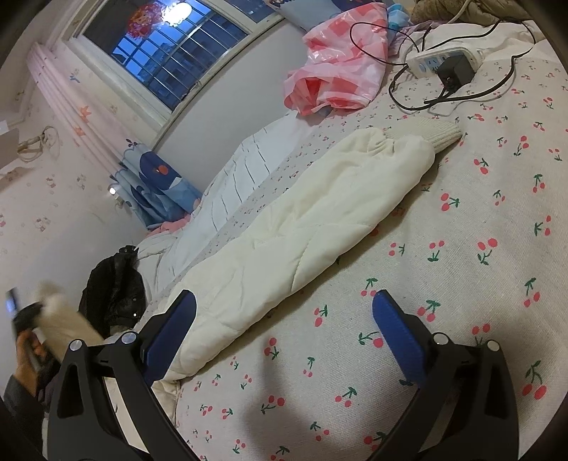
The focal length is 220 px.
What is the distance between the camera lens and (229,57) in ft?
2.463

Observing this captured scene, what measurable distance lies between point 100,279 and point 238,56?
1.149 m

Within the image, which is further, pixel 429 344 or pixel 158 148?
pixel 158 148

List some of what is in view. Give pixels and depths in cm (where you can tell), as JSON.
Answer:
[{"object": "cream jacket sleeve", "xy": [302, 227]}, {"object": "white power strip", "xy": [437, 60]}, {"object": "pink plastic bag", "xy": [337, 67]}, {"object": "black garment", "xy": [114, 287], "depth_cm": 72.2}, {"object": "window", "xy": [170, 53]}, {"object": "bed", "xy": [462, 248]}]

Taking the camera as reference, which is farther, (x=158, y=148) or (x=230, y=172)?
(x=158, y=148)

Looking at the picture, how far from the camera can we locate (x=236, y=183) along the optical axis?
54.5 centimetres

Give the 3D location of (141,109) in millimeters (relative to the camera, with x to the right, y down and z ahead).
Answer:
(-773, -669, 883)

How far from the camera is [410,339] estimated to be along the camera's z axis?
0.068 metres

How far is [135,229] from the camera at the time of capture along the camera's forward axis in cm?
117.5

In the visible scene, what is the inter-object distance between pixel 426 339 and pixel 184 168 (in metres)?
1.127

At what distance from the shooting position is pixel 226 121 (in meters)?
0.892

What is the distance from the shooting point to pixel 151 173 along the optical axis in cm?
89.8

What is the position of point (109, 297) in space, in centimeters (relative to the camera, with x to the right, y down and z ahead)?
(-75.2, 28.9, 70.1)

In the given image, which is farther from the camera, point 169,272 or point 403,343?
point 169,272

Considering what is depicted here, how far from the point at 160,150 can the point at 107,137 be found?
320 millimetres

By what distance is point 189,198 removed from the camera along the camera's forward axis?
97.5 cm

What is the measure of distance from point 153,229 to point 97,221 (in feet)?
1.948

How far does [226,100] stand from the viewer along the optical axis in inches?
33.23
